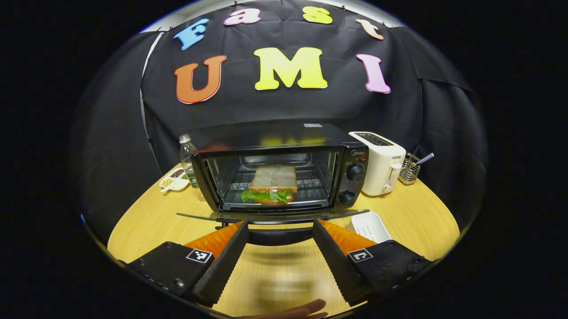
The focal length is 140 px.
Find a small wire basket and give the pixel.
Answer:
(408, 169)

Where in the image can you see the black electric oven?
[284, 170]

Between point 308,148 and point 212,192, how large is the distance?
22.2 centimetres

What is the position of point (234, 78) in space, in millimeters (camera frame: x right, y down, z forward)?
(-231, -468, 549)

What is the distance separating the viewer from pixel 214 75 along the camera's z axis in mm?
527

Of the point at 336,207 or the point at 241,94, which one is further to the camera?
the point at 241,94

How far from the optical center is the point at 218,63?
0.498 metres

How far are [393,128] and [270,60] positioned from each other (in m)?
0.765

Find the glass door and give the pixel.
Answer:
(270,215)

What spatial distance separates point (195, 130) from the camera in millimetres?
638

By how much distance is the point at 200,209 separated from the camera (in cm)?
33.5

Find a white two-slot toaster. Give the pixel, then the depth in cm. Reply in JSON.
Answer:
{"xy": [380, 162], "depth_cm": 28.2}

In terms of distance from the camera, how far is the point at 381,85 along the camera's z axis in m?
0.506

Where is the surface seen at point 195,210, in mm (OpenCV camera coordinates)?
(-248, 153, 332)

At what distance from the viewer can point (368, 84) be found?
528 millimetres

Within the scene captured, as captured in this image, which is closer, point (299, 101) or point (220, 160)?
point (220, 160)

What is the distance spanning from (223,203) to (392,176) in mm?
432

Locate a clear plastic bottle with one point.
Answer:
(187,155)

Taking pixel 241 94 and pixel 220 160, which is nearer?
pixel 220 160

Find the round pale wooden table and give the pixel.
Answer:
[417, 221]

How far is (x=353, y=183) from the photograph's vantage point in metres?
0.247

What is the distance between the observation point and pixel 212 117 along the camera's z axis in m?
0.620

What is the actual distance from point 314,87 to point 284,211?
61.7 cm
